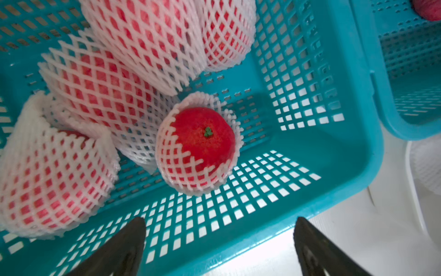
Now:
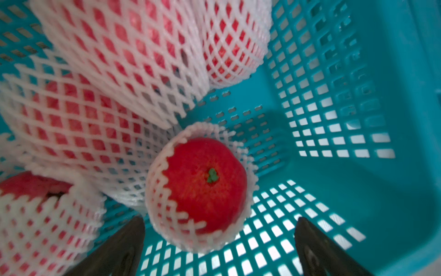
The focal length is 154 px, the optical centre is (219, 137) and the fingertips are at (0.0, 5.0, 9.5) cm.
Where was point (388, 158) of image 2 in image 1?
[340, 121]
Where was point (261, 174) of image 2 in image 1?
[249, 146]
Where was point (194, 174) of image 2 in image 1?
[194, 129]
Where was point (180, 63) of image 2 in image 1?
[185, 42]
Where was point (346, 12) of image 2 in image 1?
[310, 9]
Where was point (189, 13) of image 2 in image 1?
[192, 5]
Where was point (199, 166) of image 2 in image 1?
[198, 124]
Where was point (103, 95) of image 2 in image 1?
[124, 68]
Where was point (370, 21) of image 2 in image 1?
[325, 16]
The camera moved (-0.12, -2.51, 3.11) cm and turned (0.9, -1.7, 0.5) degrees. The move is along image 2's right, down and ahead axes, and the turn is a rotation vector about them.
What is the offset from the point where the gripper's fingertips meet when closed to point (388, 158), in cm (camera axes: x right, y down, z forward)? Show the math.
Same point in image 1: (340, 121)
Lens distortion: small
Without the rotation = (340, 121) rotated by (-0.9, 1.7, -0.5) degrees = (347, 122)
Shift in x = 347 - 388 = -41 px
Pixels from centre = 347 - 219 = 128 px
Depth = (focal length · move right - pixels from centre · move ahead) / shift = (154 · (-0.12) - 128 · 3.11) / (-41) = (-18.48 - 398.08) / (-41) = -416.56 / (-41) = 10.2 cm
Right of the camera = (x - centre x) · depth / focal length = (388 - 219) · 10.2 / 154 = 11.2 cm
Down from the camera = (y - centre y) · depth / focal length = (158 - 137) · 10.2 / 154 = 1.4 cm
From the fingertips = (right, down, depth) - fingertips = (11.2, 1.4, 10.2) - (0.0, 5.0, 9.5) = (11.2, -3.6, 0.7) cm
Between the fingers? no
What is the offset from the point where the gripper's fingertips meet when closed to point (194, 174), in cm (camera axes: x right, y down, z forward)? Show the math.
Same point in image 1: (194, 129)
Lens distortion: small
Without the rotation = (194, 129) rotated by (-0.9, 1.7, -0.5) degrees = (199, 132)
Shift in y = 132 - 174 = -42 px
Pixels from centre = 132 - 137 = -5 px
Depth = (focal length · move down - pixels from centre · move ahead) / shift = (154 · (-2.51) - (-5) · 3.11) / (-42) = (-386.54 - (-15.55)) / (-42) = -370.99 / (-42) = 8.8 cm
Right of the camera = (x - centre x) · depth / focal length = (194 - 219) · 8.8 / 154 = -1.4 cm
Down from the camera = (y - centre y) · depth / focal length = (174 - 137) · 8.8 / 154 = 2.1 cm
From the fingertips = (right, down, depth) - fingertips = (-1.4, 2.1, 8.8) - (0.0, 5.0, 9.5) = (-1.4, -2.9, -0.7) cm
Between the fingers? no
